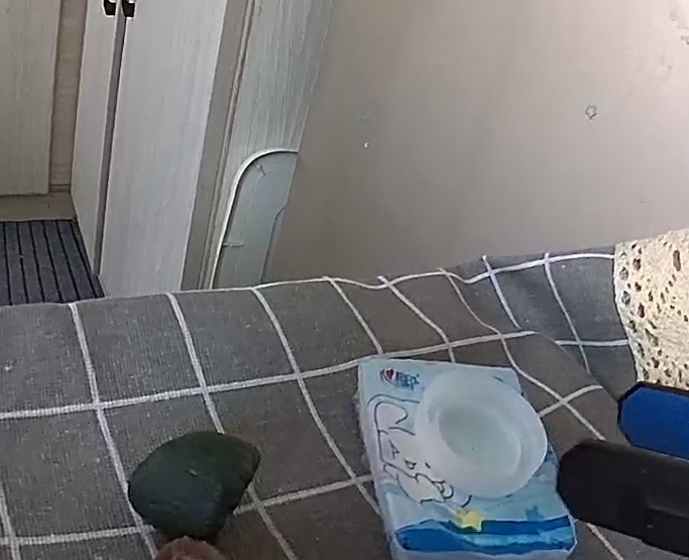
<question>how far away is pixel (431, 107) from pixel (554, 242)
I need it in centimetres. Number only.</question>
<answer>13.2</answer>
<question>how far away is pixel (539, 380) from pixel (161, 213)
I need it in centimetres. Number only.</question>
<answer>54.3</answer>
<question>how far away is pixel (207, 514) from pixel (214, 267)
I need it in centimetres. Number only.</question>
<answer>50.6</answer>
